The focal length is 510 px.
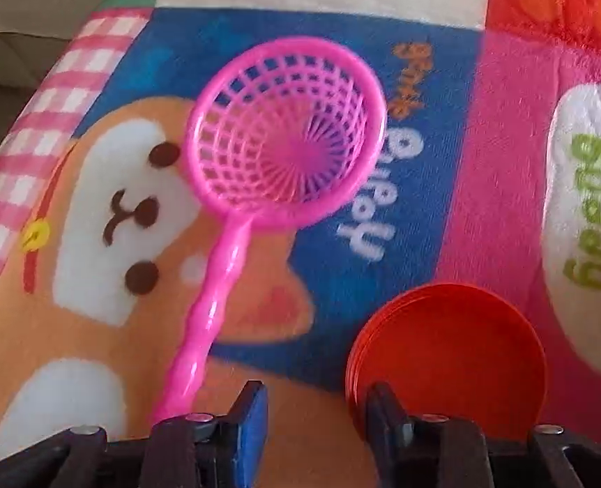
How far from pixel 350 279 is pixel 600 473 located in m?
0.132

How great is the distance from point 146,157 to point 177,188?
0.098ft

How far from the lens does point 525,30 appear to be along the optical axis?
0.243 m

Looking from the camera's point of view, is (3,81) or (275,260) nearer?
(275,260)

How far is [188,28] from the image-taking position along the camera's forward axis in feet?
0.959

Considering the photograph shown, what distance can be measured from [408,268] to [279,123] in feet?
0.277

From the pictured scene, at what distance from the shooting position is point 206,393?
18.8 centimetres

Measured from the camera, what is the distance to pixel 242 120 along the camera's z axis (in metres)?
0.222

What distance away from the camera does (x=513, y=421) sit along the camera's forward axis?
0.467 ft

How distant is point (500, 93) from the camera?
0.226 metres

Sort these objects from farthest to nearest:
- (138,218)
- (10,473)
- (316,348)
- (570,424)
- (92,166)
(92,166) > (138,218) > (316,348) > (570,424) > (10,473)

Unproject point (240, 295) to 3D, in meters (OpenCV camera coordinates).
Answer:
(-0.024, 0.020, 0.205)

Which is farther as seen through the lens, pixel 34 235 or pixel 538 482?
pixel 34 235

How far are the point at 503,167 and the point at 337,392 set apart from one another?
0.115 m

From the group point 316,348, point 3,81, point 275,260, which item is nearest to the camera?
point 316,348

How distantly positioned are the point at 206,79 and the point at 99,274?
0.394ft

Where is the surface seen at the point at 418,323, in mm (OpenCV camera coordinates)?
(40, 27, 173)

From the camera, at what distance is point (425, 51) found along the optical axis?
9.78 inches

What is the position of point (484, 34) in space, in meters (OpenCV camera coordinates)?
(0.096, -0.112, 0.248)

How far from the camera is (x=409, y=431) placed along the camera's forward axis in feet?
0.341

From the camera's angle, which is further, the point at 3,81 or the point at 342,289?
the point at 3,81

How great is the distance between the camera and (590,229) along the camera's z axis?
0.184m

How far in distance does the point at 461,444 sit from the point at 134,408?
14.4 cm
